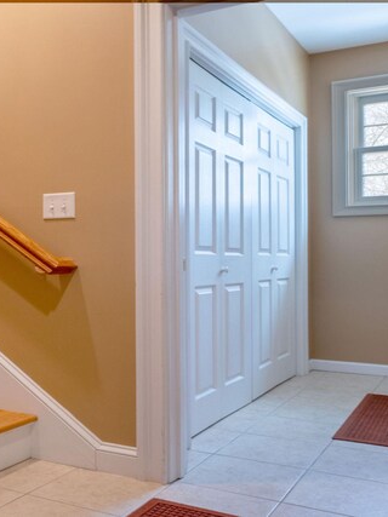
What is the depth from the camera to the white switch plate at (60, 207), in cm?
227.9
